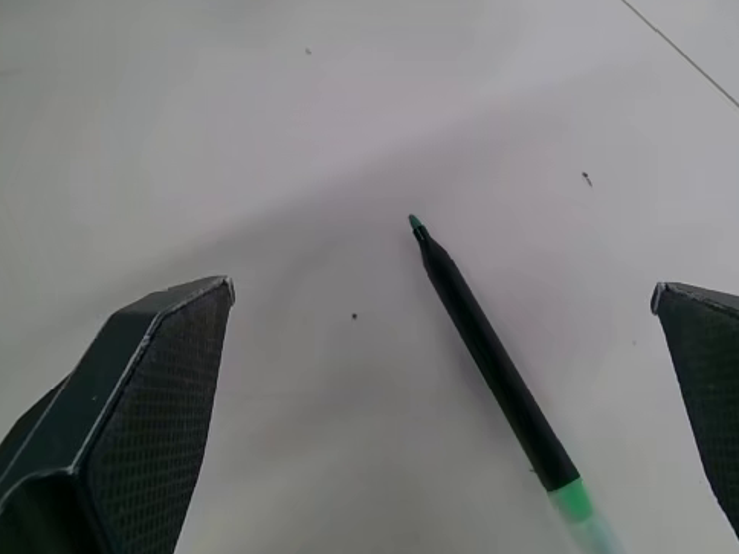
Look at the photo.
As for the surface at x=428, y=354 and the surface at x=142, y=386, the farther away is the surface at x=428, y=354.
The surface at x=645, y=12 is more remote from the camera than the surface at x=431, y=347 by 0.108 m.
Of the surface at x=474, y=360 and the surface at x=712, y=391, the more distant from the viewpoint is the surface at x=474, y=360.
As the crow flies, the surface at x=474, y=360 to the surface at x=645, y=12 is 0.238 m.
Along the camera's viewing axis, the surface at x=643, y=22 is 0.326 m out.
